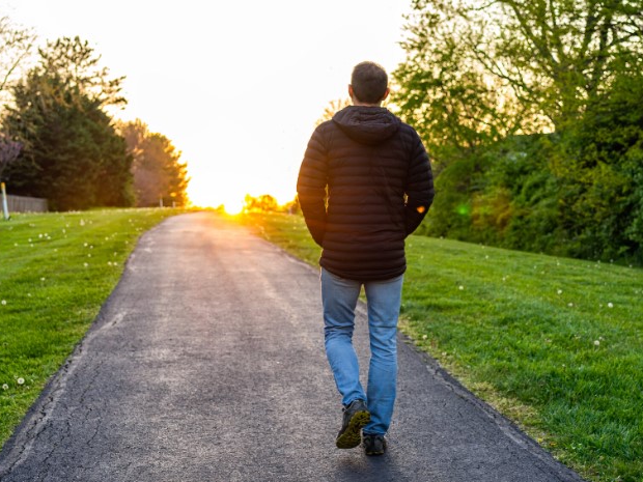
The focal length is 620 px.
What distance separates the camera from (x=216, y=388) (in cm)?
521

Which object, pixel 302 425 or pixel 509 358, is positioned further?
pixel 509 358

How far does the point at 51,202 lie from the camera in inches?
1931

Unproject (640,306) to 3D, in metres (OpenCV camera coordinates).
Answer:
(4.66, 0.95, 9.01)

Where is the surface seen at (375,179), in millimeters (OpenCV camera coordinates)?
(332, -373, 3787)

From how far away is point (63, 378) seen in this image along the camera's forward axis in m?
5.44

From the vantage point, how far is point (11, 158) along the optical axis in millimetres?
49239

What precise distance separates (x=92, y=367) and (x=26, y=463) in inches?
79.9

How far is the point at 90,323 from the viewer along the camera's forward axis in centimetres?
753

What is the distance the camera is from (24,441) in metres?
4.12

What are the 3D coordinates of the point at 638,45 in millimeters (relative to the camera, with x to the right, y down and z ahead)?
(8453, -5228, 16456)

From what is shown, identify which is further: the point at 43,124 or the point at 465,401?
the point at 43,124

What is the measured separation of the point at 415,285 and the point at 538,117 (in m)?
13.9

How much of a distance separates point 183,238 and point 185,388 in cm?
1293

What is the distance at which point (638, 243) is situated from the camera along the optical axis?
18840 mm

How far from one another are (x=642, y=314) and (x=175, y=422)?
21.8ft

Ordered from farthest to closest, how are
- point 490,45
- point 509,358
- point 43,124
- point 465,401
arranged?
point 43,124, point 490,45, point 509,358, point 465,401

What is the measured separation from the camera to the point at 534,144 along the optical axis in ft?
75.0

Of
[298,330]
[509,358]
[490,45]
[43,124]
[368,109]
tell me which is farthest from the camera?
[43,124]

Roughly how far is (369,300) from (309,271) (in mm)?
8159

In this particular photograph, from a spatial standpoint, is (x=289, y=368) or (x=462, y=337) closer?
(x=289, y=368)

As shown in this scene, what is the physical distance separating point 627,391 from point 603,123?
15.5 m

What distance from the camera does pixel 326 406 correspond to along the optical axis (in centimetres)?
477
